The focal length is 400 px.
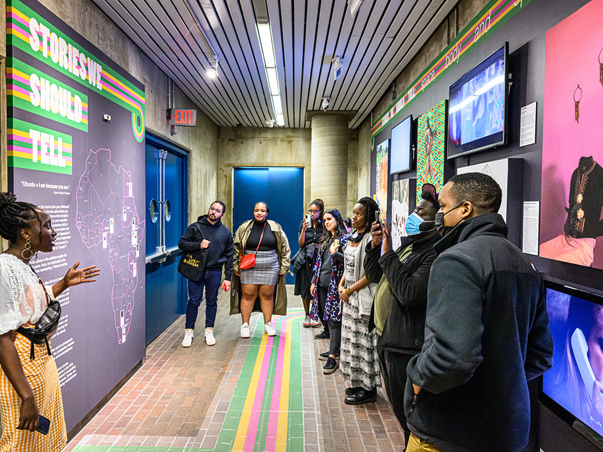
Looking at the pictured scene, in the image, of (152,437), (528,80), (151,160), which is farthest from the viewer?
(151,160)

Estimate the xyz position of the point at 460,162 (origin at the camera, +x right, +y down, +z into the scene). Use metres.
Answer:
(1.33, -0.53, 3.32)

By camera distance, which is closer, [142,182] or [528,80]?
[528,80]

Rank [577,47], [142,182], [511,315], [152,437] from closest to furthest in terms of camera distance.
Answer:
[511,315]
[577,47]
[152,437]
[142,182]

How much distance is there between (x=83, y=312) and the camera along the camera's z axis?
293 cm

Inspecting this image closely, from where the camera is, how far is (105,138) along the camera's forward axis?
10.9ft

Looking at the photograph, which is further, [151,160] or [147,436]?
[151,160]

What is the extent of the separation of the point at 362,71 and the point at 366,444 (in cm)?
438

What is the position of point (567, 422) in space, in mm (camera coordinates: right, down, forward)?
(1220, 898, 1828)

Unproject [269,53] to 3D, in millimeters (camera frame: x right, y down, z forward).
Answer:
(-368, -2003, 4575)

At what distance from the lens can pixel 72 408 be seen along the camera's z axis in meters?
2.77

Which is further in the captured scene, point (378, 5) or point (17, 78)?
point (378, 5)

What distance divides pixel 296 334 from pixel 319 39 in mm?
3607

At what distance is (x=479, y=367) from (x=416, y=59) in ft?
13.5

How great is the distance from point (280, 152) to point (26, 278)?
7.87 meters

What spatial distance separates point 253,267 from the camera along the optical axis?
16.2ft

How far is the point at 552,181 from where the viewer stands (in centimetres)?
208

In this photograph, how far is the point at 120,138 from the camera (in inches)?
142

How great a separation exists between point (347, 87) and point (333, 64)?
3.50ft

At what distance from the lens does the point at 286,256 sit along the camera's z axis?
5.11m

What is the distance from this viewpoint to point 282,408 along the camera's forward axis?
10.8ft

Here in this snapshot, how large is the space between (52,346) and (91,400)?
76 cm

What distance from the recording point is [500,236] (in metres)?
1.41
